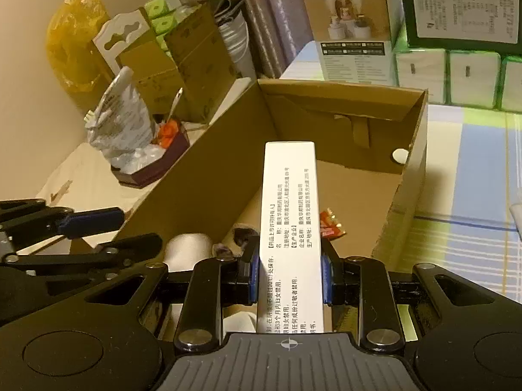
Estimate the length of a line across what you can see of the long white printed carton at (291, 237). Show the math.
True span ≈ 2.4 cm
Opposite edges: (260, 237), (320, 237)
Span in the image = 320 − 260 = 60 px
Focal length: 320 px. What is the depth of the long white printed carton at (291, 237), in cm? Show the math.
Distance from the camera = focal length × true span / span in the image = 320 × 2.4 / 60 = 12.8 cm
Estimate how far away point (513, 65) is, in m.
0.36
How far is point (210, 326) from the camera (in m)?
0.06
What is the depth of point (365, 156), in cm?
39.8
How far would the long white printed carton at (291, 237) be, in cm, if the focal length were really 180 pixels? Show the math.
Distance from the camera = focal length × true span / span in the image = 180 × 2.4 / 60 = 7.2 cm
